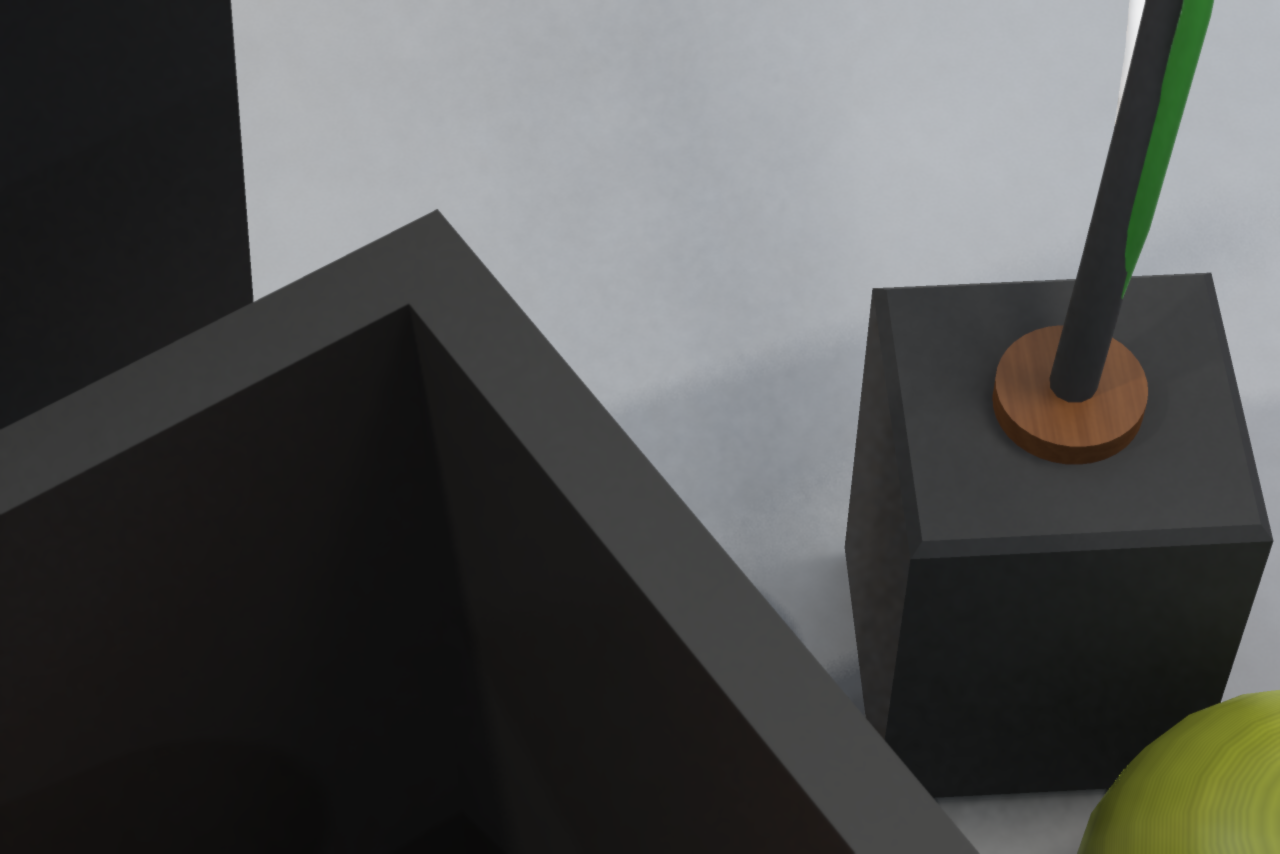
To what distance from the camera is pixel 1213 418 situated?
0.46 metres

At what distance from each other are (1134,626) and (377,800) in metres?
0.13

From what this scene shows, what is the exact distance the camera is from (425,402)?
0.38 m

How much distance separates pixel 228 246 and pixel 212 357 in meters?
0.09

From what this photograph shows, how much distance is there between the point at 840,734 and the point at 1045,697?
16.5 centimetres

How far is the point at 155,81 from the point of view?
40.3cm

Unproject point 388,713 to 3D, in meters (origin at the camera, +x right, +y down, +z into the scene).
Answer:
(-0.039, 0.044, 0.438)

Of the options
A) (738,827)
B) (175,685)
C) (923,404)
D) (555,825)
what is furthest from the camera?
(923,404)

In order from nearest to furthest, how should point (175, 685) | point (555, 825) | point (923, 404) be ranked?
1. point (175, 685)
2. point (555, 825)
3. point (923, 404)

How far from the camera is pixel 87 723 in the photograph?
1.279 feet

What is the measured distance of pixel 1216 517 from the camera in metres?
0.45

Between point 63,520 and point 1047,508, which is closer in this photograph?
point 63,520

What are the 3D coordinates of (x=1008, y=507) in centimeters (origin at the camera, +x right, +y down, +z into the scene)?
(5.9, 1.3, 45.2)

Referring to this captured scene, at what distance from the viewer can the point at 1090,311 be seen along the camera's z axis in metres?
0.44

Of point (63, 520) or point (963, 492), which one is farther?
point (963, 492)

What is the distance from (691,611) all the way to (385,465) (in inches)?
2.66

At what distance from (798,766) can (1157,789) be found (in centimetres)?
13.6

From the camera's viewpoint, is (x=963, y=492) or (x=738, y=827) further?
(x=963, y=492)

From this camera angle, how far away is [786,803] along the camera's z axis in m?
0.33

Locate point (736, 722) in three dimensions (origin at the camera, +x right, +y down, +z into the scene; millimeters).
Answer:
(11, 35, 333)

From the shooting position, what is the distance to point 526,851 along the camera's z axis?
450 millimetres

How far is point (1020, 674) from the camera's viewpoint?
1.573 feet

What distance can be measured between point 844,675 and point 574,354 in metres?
0.09
